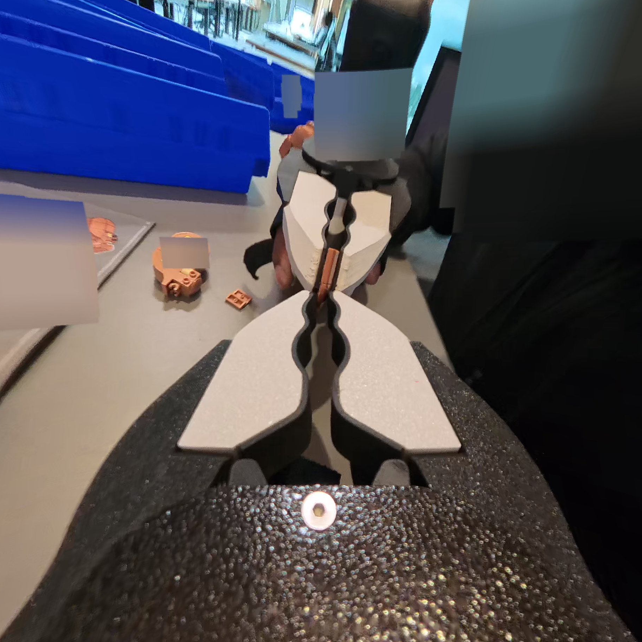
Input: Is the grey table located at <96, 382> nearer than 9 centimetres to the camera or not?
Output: No.
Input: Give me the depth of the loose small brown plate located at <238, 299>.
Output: The depth is 23.9 centimetres.
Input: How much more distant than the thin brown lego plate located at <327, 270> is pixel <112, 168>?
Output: I'd say 15.7 centimetres.
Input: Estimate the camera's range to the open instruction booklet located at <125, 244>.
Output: Roughly 24.2 centimetres from the viewpoint.
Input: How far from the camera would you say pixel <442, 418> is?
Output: Maybe 6.9 centimetres.
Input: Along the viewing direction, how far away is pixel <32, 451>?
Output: Its depth is about 13.8 centimetres.
